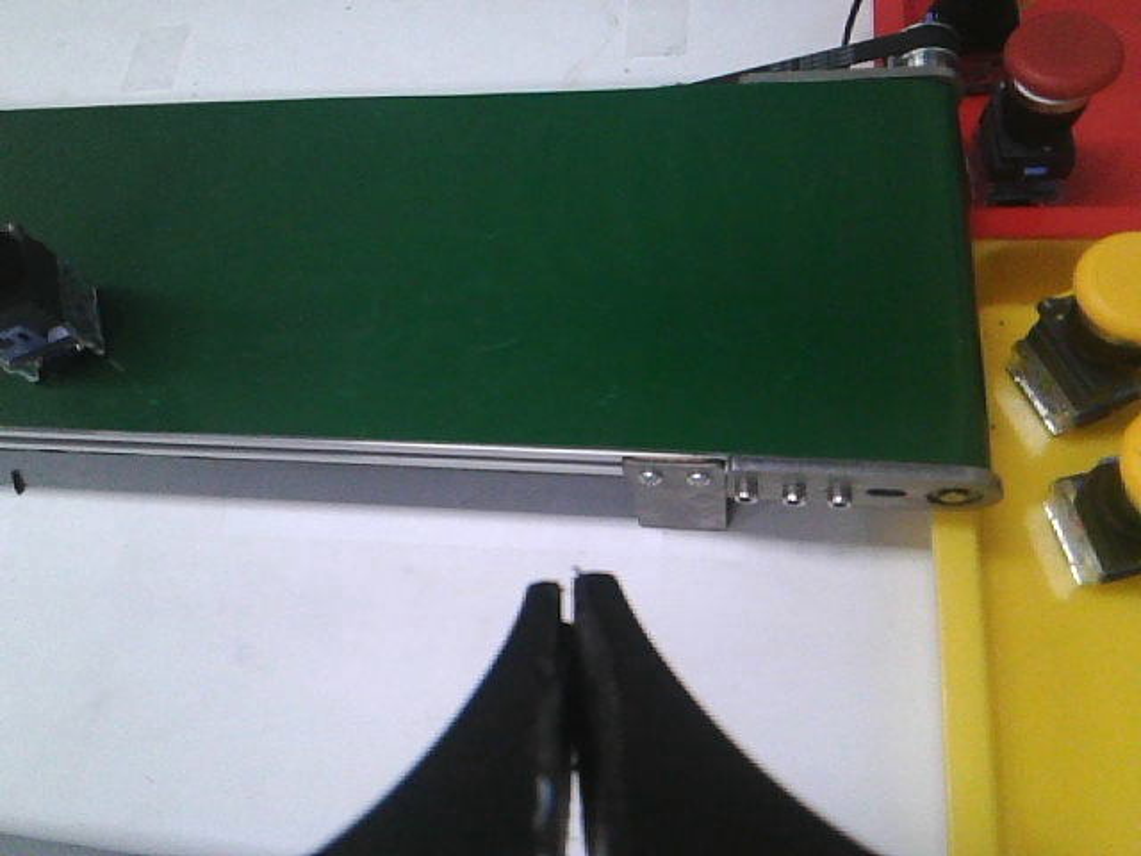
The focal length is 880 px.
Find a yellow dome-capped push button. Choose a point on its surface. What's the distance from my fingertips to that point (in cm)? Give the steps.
Where the fingertips would meet: pixel (587, 648), depth ≈ 11.7 cm
Yellow dome-capped push button: pixel (1108, 275), depth ≈ 27.0 cm
Ahead = object depth - fingertip depth = 27.0 - 11.7 = 15.3 cm
Right of the fingertips ≈ 16.2 cm
Down from the fingertips ≈ -7.2 cm
Total distance = √(ahead² + right² + down²) = √(15.3² + 16.2² + (-7.2)²) = 23.4 cm
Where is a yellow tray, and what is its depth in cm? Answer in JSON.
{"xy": [1040, 650], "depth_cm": 30.0}
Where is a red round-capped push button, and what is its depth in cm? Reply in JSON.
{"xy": [1063, 54], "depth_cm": 30.3}
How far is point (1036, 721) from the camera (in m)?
0.292
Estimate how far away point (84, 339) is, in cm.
32.0
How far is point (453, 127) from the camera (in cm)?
34.5
